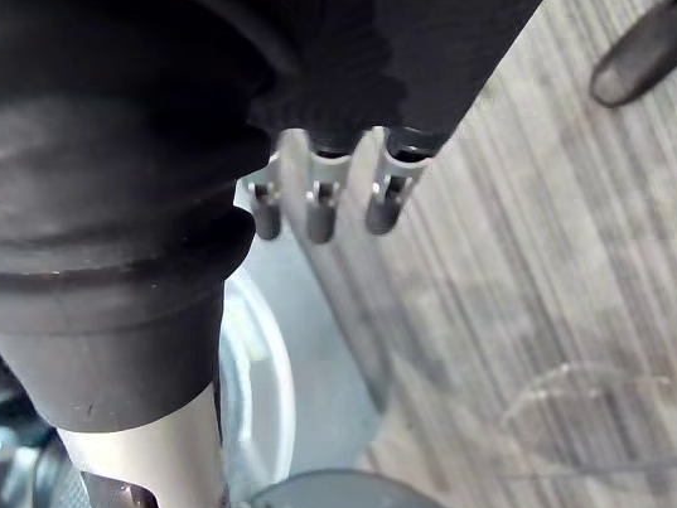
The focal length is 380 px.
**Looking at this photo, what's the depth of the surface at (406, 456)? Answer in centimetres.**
73.1 centimetres

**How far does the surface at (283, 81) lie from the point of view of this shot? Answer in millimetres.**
75 millimetres

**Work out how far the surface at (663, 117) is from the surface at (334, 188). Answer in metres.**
0.513 metres

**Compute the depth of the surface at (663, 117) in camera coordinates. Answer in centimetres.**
47.5 centimetres

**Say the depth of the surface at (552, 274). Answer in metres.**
0.557 metres

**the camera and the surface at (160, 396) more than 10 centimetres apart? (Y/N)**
N

